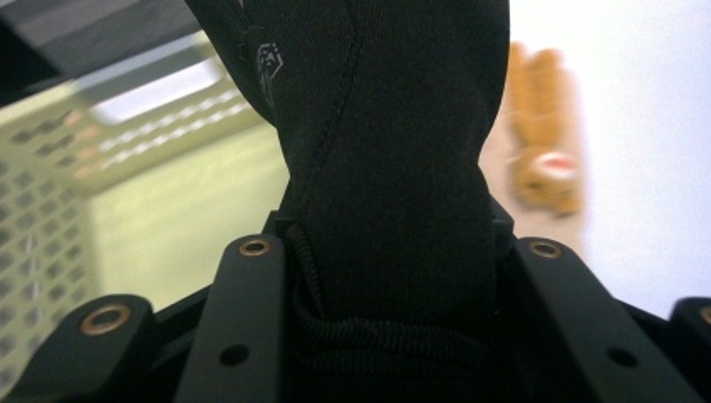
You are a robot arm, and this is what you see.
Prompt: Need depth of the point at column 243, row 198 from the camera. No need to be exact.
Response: It's 26cm away.

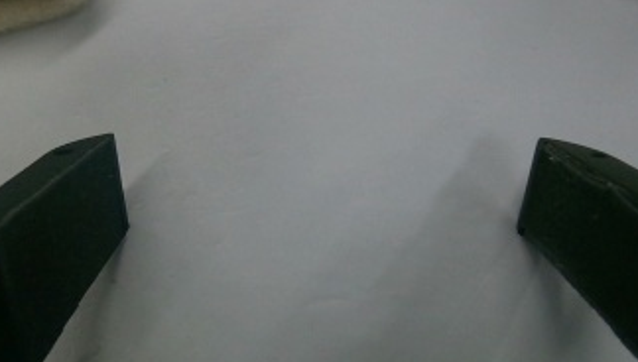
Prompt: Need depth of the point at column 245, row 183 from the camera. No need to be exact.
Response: It's 10cm away.

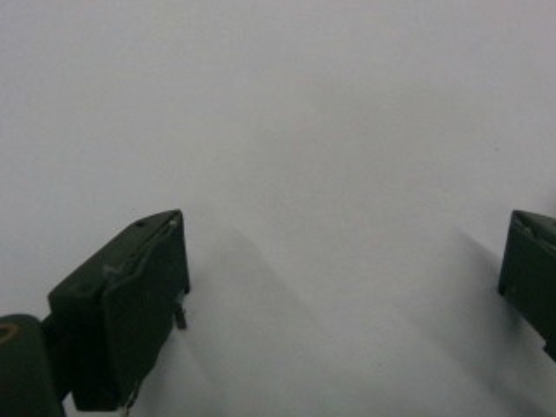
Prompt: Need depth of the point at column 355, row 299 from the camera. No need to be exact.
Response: It's 10cm away.

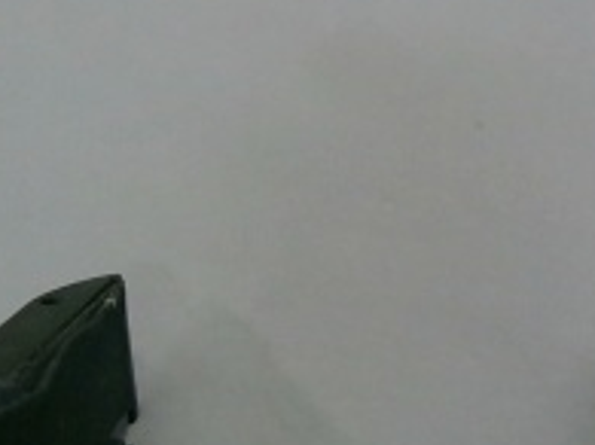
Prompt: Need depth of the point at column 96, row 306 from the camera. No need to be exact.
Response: It's 8cm away.

